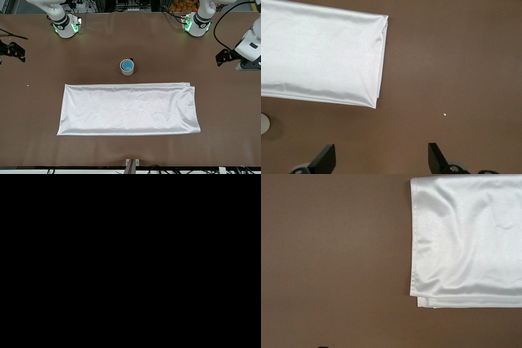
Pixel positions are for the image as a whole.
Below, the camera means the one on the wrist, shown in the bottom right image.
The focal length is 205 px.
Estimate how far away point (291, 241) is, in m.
0.590
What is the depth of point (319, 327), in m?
0.628
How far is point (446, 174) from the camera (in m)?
0.529
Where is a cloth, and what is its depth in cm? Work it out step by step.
Position in the image: (490, 241)
Opposite edges: (489, 174), (489, 307)
Span in pixels = 307 - 174 = 133 px
Actual span ~ 34.9 cm
Distance from the camera = focal length * actual span / span in pixels = 205 * 34.9 / 133 = 53.8 cm
